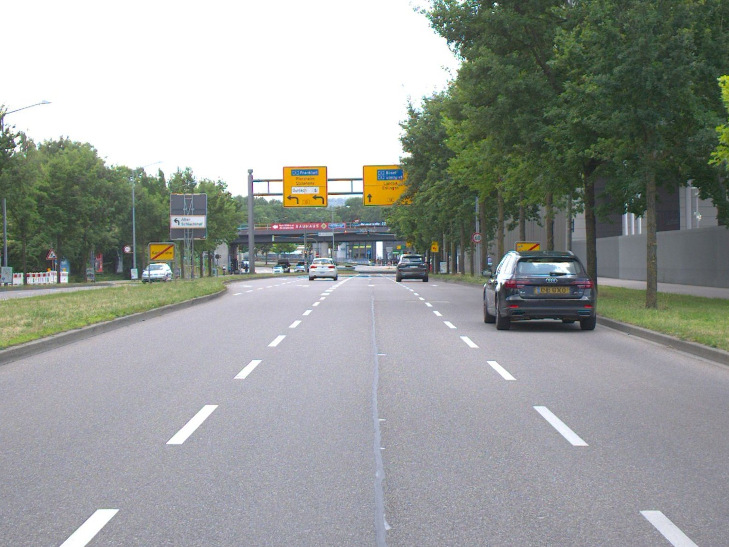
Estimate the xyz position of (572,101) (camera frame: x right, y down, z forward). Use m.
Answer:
(5.40, -4.42, 41.95)

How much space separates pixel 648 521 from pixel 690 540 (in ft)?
2.32

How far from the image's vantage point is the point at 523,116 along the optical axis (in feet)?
139

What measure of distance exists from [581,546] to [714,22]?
2891 centimetres

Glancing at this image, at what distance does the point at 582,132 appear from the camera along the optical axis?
134 ft

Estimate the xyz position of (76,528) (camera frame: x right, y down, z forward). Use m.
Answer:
(-1.53, 1.34, 8.61)

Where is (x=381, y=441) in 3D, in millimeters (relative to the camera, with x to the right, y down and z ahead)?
(133, 1271, 12363)

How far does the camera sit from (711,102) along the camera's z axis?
34.6m

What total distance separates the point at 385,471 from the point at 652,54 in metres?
23.4

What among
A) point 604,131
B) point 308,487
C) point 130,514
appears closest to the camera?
point 130,514

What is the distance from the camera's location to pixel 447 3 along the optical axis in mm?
43291

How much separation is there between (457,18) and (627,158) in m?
6.14

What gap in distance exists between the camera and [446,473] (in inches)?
422

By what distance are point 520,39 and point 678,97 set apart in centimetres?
848

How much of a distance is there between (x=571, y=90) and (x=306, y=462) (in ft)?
107

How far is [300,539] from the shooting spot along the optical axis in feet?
27.2

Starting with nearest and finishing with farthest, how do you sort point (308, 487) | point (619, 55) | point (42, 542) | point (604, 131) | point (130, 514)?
point (42, 542) → point (130, 514) → point (308, 487) → point (619, 55) → point (604, 131)

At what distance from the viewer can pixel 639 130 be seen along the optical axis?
3481 centimetres

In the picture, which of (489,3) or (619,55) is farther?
(489,3)

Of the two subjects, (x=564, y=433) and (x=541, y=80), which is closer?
(x=564, y=433)

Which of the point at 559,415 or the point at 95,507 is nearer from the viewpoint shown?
the point at 95,507

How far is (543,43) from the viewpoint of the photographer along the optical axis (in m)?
43.1

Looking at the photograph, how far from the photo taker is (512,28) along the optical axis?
140 ft
